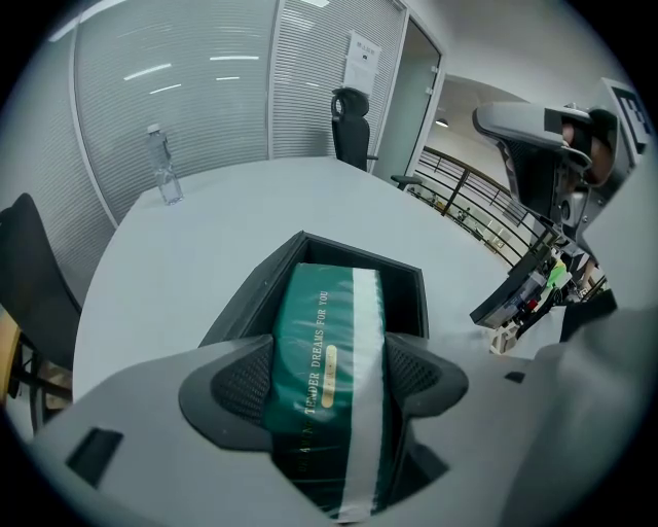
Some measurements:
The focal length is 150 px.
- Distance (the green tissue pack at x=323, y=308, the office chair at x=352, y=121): 93.2 centimetres
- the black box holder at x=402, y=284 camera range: 14.2 centimetres
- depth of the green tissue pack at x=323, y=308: 9.8 centimetres
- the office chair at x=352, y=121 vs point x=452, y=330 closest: point x=452, y=330
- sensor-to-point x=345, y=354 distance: 8.0 centimetres
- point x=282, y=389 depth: 6.9 centimetres
